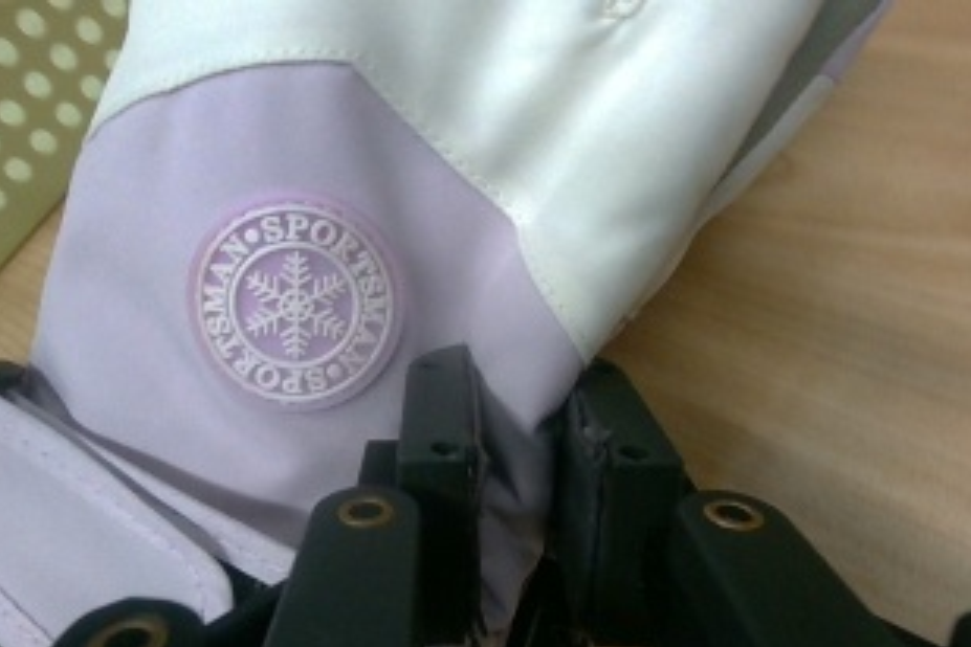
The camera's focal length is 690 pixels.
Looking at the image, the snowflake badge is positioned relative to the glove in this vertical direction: down.
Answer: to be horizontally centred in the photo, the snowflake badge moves right.
